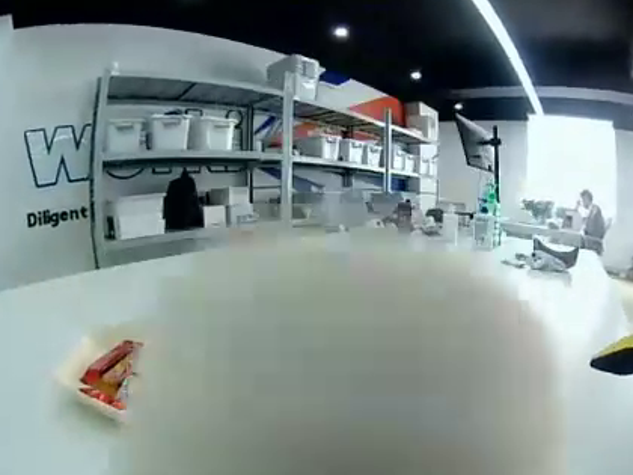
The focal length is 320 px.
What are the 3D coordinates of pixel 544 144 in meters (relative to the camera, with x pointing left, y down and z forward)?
(-3.662, -1.666, 4.072)

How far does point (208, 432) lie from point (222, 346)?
162 millimetres

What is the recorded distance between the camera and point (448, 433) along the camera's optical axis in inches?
8.20

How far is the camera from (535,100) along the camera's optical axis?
3602 millimetres

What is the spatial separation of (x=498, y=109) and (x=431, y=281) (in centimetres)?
530.3

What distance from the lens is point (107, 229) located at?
6.072 feet

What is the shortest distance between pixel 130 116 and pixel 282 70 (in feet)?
4.50

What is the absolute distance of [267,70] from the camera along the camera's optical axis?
2.77 m

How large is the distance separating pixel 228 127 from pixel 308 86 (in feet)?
3.03

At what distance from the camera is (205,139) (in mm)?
1987

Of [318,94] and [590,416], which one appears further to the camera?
[318,94]

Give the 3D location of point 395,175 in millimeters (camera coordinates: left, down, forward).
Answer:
(-962, -777, 3803)

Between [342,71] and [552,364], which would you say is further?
[342,71]

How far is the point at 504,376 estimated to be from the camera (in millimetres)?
282

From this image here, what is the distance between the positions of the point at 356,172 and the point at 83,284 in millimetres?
3295

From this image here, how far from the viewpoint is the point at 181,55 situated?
2.29m

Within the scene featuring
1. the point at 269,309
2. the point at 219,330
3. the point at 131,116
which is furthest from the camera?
the point at 131,116

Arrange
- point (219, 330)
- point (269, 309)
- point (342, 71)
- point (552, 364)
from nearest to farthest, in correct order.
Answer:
point (552, 364), point (219, 330), point (269, 309), point (342, 71)

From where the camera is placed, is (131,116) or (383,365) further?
(131,116)

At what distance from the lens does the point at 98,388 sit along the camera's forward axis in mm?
226

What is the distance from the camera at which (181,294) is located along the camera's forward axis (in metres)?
0.57

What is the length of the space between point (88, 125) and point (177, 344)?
2.38 m

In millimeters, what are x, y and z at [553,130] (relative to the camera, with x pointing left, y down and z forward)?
(-3799, -1904, 3931)
